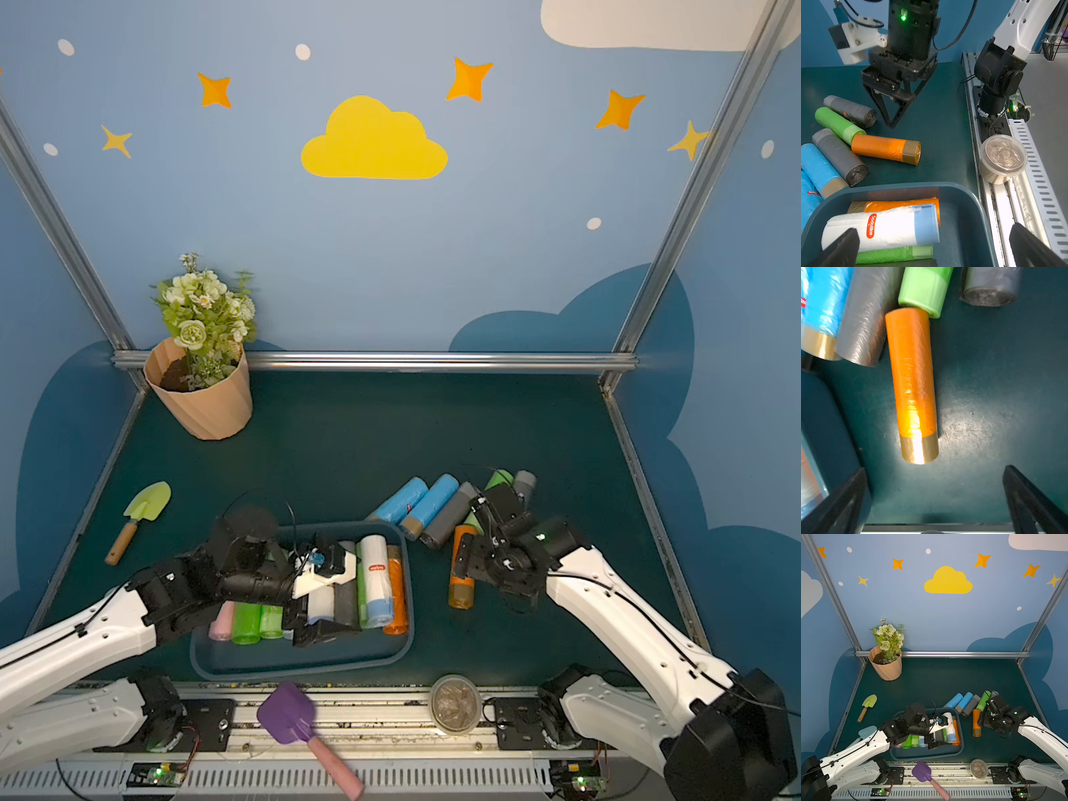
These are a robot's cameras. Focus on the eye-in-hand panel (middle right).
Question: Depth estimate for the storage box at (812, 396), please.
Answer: 17.3 centimetres

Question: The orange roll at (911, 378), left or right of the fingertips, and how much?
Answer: left by 2.2 centimetres

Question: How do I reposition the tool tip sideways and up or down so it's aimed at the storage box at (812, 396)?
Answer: left by 13.9 centimetres; up by 0.8 centimetres

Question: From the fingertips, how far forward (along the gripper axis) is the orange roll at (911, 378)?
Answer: 8.0 centimetres

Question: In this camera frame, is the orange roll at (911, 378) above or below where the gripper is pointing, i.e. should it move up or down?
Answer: up

